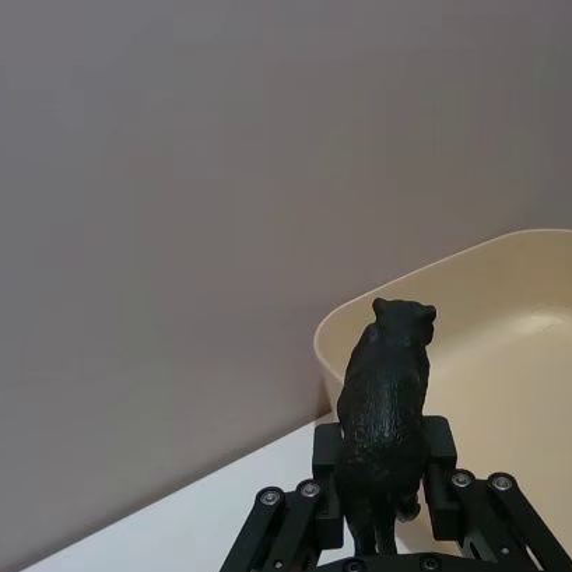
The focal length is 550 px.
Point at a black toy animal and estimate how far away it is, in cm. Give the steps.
Location: (382, 460)
Edge pixels: (340, 424), (421, 429)
Size in the image = sqrt((421 - 340)^2 + (429 - 424)^2) = 81 px
Actual size ≈ 2.3 cm
Depth = focal length * actual size / size in the image = 550 * 2.3 / 81 = 15.6 cm
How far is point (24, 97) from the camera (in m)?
0.22
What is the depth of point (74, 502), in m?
0.31
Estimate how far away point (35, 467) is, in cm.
29.0
